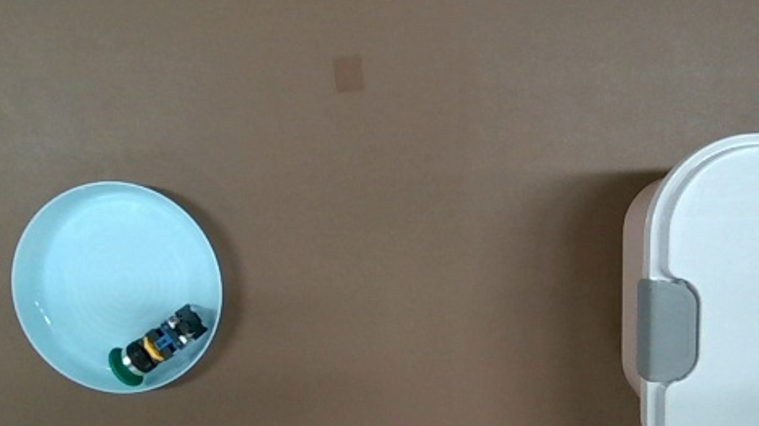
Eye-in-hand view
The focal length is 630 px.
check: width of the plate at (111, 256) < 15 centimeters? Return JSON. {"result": false}
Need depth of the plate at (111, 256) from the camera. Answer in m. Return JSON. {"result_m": 0.554}
